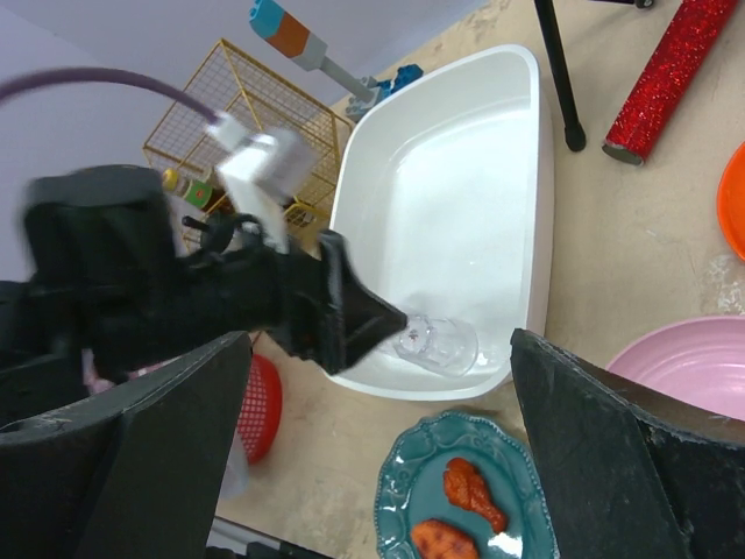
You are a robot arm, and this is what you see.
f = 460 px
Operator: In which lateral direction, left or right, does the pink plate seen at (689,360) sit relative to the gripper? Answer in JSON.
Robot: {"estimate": "right"}
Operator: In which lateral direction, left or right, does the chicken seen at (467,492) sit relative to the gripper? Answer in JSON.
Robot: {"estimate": "right"}
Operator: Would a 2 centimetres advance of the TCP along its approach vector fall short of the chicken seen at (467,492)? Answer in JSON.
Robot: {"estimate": true}
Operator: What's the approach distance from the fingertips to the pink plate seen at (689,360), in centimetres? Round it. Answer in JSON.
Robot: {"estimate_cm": 9}
